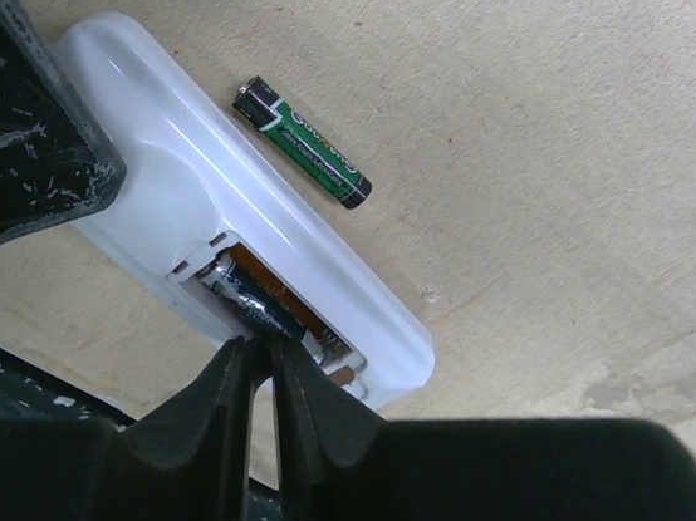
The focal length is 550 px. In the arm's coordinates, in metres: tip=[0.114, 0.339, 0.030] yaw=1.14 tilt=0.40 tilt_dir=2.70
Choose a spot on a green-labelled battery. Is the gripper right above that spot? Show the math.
Green-labelled battery: at (260, 104)
Going straight down, the gripper lands at: (261, 341)
Offset right in the image ≈ 0.001 m
Offset up in the image ≈ 0.061 m
Image right, in the arm's axes = (cos(yaw), sin(yaw)) = (cos(1.14), sin(1.14)) = (0.418, 0.909)
Image up, in the arm's axes = (-sin(yaw), cos(yaw)) = (-0.909, 0.418)
Move = offset right × image right + offset up × image up = 0.001 × (0.418, 0.909) + 0.061 × (-0.909, 0.418) = (-0.055, 0.026) m
Target = tip + move = (0.114, 0.339) + (-0.055, 0.026) = (0.059, 0.365) m
Distance to move = √((-0.055)² + 0.026²) = 0.061 m
Lined up (within 0.02 m)? 0.061 ≥ 0.02, so no
